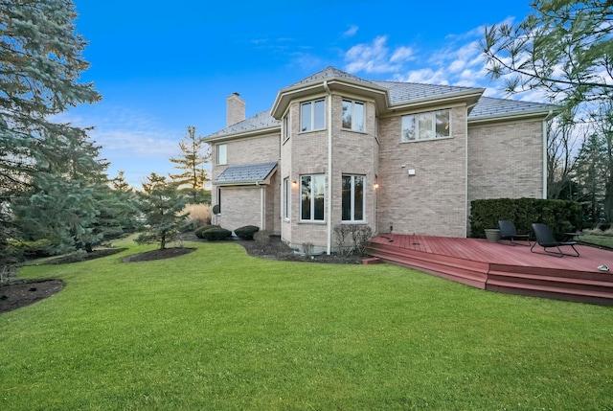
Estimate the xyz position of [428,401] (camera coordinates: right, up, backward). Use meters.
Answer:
(1.23, -1.97, -2.54)

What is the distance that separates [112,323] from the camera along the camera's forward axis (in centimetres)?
446

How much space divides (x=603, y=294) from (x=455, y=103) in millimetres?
8887

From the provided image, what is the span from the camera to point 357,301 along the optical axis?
17.7 ft

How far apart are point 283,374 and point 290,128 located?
992 centimetres

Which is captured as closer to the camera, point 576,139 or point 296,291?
point 296,291

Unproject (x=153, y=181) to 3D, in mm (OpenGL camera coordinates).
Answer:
(-8652, 1356, -14289)

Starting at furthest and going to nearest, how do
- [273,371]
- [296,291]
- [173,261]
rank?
[173,261] → [296,291] → [273,371]

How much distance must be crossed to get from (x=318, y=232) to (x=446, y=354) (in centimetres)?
737

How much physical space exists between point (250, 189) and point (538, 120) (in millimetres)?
15005

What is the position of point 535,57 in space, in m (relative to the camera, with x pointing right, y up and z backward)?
(3.11, 2.00, -3.42)

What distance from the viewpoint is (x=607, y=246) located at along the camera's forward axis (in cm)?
1038

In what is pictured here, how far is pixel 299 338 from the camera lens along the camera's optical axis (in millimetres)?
3814

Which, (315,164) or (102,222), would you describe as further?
(102,222)

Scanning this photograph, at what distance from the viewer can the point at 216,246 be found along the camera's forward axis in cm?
1323

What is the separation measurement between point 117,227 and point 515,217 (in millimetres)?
19735

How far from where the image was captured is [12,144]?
4.83 meters

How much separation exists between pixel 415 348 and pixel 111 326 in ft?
16.2

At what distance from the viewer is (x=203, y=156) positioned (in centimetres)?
3650

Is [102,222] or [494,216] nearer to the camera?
[494,216]

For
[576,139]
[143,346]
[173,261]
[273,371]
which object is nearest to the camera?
[273,371]

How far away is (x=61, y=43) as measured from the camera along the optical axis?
5754mm

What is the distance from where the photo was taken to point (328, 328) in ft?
13.7
